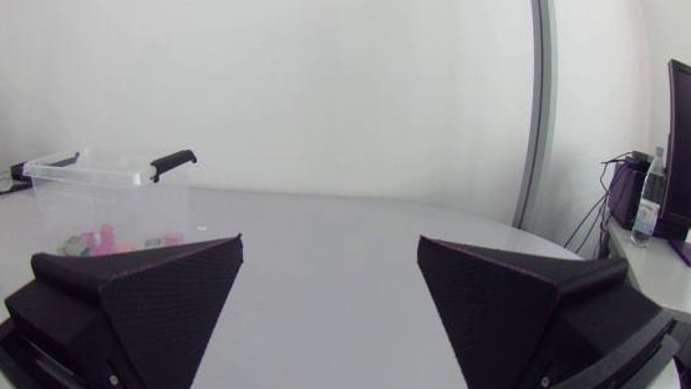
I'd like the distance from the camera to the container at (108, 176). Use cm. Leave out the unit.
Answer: 24.4
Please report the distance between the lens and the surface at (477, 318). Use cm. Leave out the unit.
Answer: 6.6
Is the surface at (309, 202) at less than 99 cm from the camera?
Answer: yes
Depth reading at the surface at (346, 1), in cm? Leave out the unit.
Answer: 66.2
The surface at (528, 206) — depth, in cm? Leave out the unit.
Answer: 63.5
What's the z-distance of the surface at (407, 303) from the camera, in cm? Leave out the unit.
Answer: 37.2
